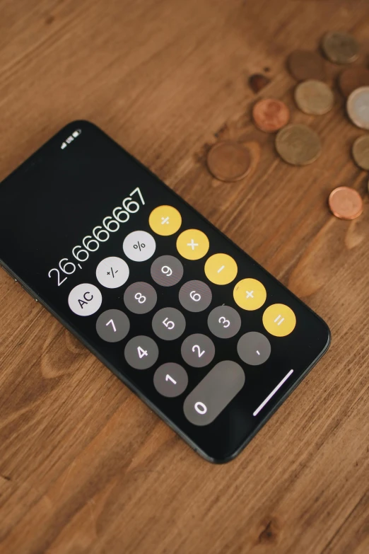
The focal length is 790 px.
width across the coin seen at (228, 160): 2 centimeters
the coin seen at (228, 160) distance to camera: 38 centimeters
